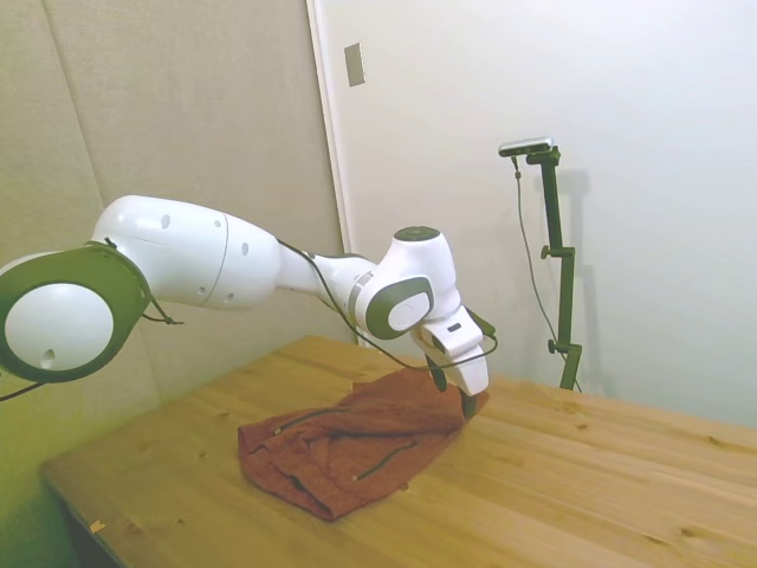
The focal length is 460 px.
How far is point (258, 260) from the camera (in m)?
0.497
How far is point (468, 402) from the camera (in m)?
0.776
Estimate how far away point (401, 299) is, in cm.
62.3
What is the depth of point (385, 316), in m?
0.624
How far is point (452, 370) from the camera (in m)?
0.738
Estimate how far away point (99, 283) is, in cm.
37.2
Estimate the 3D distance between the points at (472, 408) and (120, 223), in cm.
60.2
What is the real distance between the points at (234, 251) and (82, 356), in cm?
16.9
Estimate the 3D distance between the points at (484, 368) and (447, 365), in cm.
6.9
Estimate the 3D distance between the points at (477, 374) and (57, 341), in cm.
53.0
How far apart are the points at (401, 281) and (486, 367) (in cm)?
19.5
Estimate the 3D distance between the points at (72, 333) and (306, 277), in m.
0.350
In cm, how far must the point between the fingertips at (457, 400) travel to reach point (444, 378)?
4.7
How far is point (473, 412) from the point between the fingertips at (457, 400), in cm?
4.9
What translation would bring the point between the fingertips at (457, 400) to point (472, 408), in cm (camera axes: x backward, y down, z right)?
5.1, 0.1, 1.8
